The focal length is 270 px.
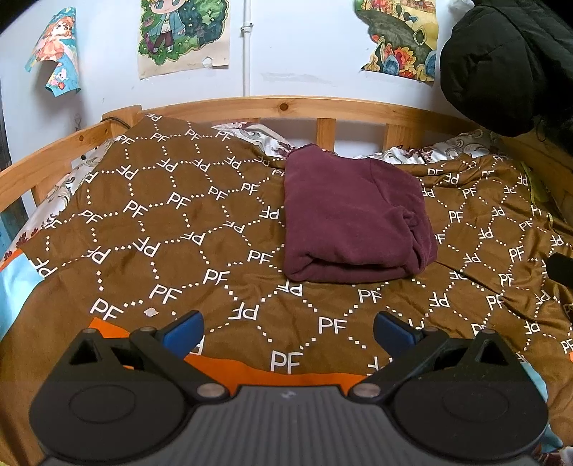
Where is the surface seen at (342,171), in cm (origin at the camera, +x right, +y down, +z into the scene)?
(9.0, -13.2, 43.3)

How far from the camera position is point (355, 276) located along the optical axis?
0.327 metres

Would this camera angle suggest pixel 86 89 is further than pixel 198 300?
Yes

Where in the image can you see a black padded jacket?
(508, 60)

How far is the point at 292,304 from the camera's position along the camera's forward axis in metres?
0.306

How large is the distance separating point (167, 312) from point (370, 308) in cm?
23.4

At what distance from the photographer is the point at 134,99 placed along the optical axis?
0.565 m

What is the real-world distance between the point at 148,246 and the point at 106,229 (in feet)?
0.212

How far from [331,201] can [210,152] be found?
0.882ft

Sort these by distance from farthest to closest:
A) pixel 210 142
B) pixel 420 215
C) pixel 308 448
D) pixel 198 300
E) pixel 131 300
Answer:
1. pixel 210 142
2. pixel 420 215
3. pixel 198 300
4. pixel 131 300
5. pixel 308 448

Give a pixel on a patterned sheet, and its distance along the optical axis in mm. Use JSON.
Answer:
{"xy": [250, 130], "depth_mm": 585}

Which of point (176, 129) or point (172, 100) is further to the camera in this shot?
point (172, 100)

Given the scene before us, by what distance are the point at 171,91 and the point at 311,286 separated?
0.630m

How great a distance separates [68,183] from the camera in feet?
1.067

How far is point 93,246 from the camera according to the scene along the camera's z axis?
0.255 metres

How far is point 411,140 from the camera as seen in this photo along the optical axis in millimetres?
629

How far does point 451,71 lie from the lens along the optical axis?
1.213 feet

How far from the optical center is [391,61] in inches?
22.01

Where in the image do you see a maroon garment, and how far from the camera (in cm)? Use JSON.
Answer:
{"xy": [353, 218], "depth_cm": 34.3}

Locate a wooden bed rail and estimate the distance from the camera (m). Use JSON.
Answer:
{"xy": [286, 106], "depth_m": 0.573}

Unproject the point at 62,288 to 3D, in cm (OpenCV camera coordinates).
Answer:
(-24.5, 4.2, 20.6)
